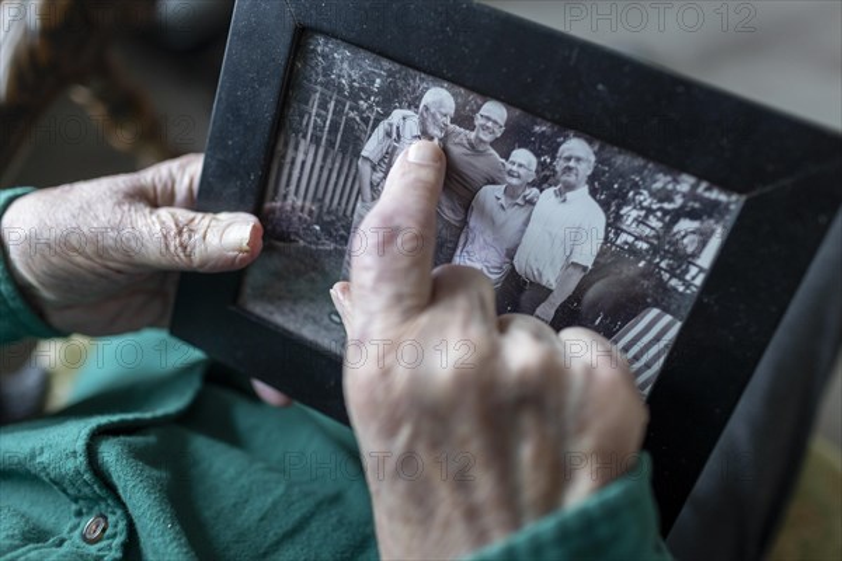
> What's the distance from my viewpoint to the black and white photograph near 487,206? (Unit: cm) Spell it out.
Forty-four centimetres
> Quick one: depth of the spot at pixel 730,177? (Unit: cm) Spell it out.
Forty centimetres
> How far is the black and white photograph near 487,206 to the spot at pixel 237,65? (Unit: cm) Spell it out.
Eleven centimetres
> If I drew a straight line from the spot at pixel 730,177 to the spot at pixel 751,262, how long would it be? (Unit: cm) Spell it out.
Three centimetres
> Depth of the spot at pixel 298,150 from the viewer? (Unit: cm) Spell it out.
Forty-seven centimetres
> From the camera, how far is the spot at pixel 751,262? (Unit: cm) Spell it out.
Forty-one centimetres
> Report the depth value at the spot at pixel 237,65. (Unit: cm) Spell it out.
Forty-six centimetres
